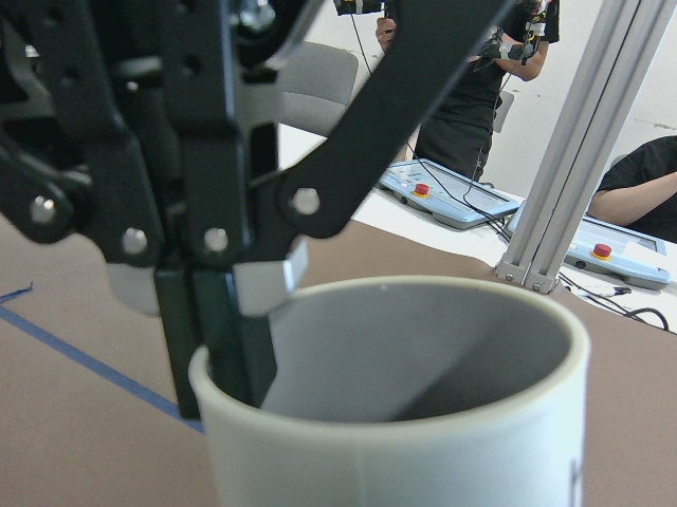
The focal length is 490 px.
3D dist point (620, 435) to point (4, 187)	18 in
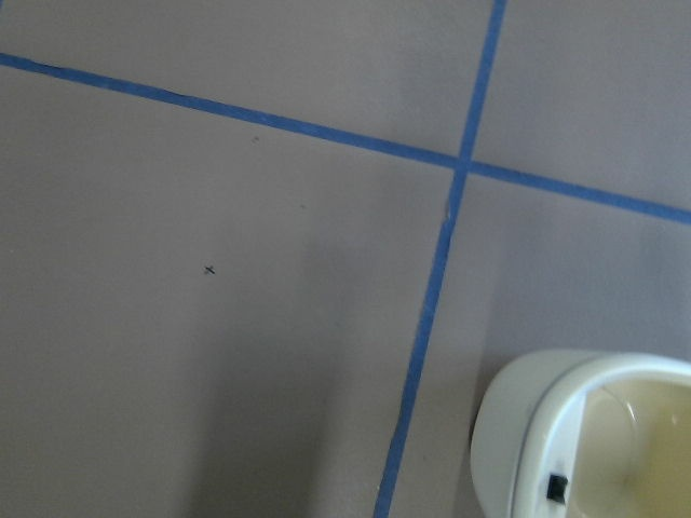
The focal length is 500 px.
3D dist point (278, 222) to point (309, 130)	3 in
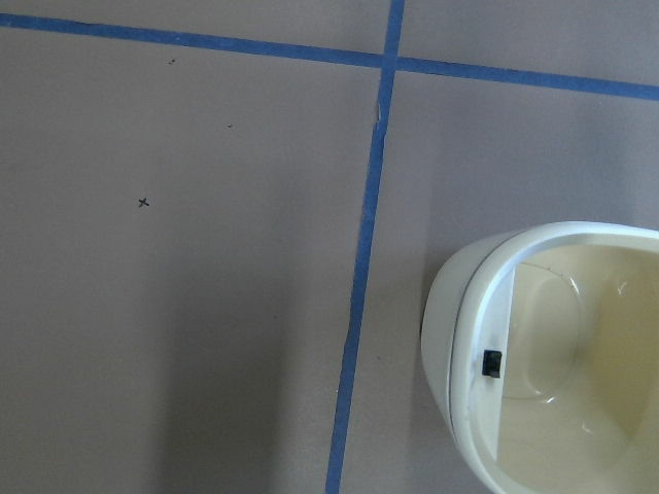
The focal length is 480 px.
3D dist point (164, 106) to point (49, 395)	9 in
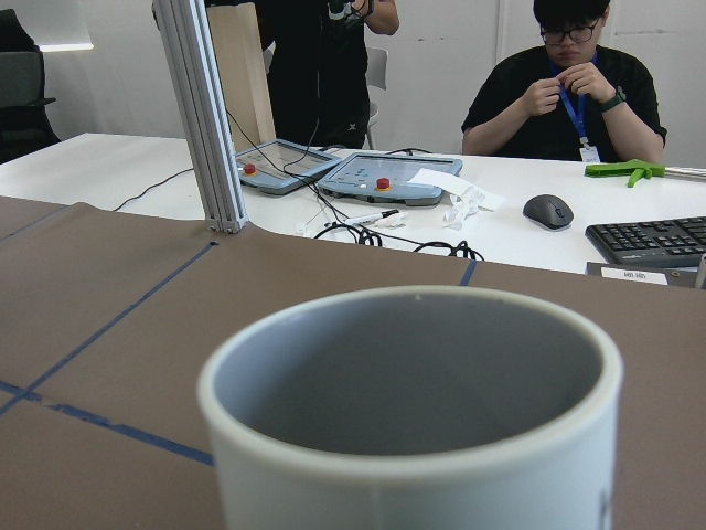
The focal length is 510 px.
3D dist point (249, 107) to point (74, 194)	21 in
